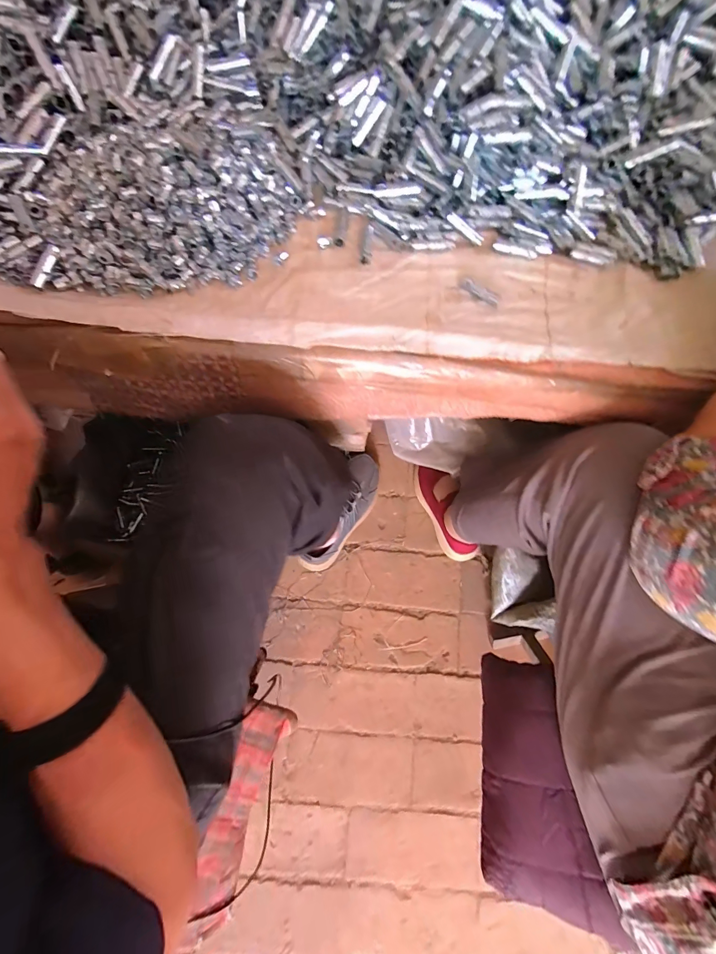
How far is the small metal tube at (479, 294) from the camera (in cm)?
35.4
